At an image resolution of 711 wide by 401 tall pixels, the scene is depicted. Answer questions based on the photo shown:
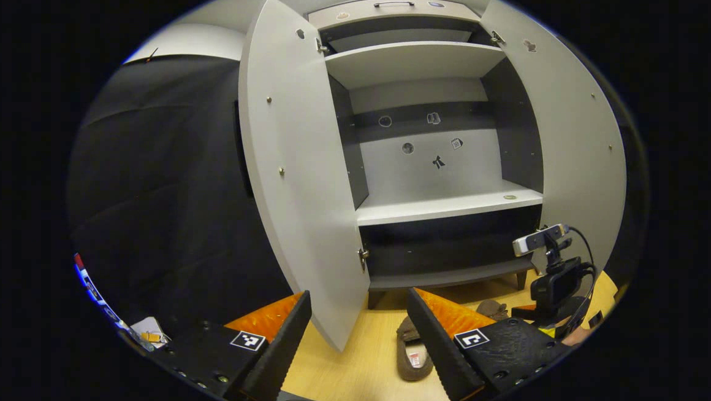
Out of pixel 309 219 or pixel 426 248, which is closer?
pixel 309 219

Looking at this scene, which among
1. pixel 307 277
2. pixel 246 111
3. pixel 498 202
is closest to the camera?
pixel 246 111

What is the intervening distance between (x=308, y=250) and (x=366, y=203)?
0.349 metres

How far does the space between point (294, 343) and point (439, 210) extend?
1.221 ft

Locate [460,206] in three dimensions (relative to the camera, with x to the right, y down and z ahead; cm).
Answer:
(22.2, 1.3, 37.5)

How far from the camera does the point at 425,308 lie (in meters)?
0.101

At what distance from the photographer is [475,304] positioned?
0.393 m

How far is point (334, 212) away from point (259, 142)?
0.190 metres

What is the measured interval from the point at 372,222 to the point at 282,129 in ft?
0.914

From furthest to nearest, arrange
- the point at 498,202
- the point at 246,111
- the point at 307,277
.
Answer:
the point at 498,202 > the point at 307,277 > the point at 246,111

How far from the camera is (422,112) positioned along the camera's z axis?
566 millimetres

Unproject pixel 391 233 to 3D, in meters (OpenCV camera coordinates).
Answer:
(0.126, 0.127, 0.659)

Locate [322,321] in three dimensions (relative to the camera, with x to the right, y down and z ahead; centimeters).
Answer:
(-4.7, 18.6, 21.8)

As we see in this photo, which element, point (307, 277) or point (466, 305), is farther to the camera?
point (466, 305)

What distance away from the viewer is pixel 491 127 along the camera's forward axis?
1.717 feet

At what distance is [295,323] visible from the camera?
3.81 inches

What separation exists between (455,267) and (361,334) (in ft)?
1.042

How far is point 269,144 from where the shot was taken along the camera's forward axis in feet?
0.590

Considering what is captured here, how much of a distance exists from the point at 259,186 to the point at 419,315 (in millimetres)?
175

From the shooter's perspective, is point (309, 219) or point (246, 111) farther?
point (309, 219)

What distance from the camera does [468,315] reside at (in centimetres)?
8.1

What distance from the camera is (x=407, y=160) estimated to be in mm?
612

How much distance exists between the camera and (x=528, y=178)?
1.163 feet
